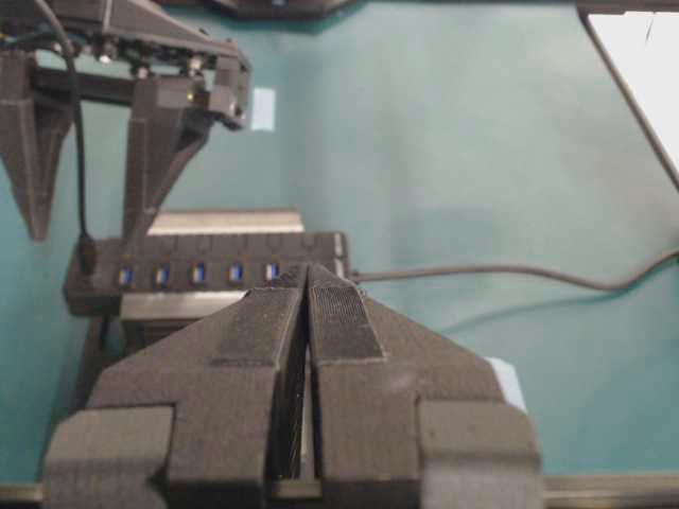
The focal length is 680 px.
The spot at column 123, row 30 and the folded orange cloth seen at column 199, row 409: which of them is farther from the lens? can't see any folded orange cloth
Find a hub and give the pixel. column 213, row 274
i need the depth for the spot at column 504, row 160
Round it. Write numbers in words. twenty-one inches
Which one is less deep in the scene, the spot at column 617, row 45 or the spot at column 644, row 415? the spot at column 644, row 415
